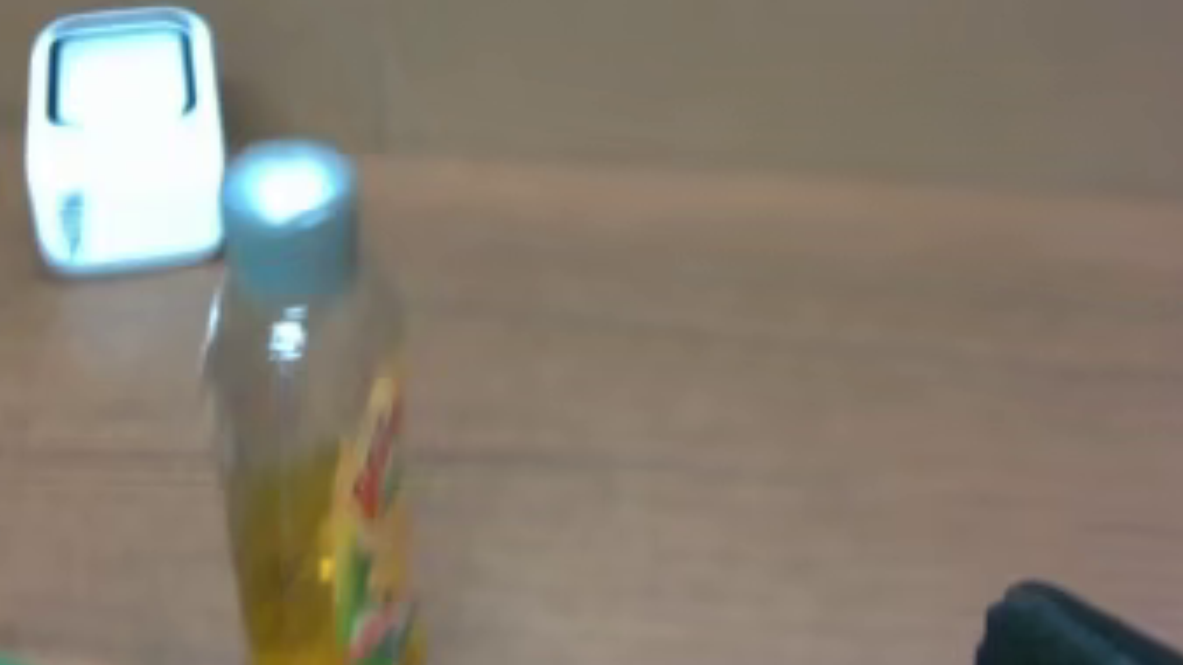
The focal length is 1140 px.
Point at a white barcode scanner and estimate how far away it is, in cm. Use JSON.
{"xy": [124, 106], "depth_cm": 54.6}
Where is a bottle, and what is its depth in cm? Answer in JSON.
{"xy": [302, 334], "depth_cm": 25.2}
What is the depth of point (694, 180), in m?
0.620
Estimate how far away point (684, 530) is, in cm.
38.0
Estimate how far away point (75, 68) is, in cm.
56.6
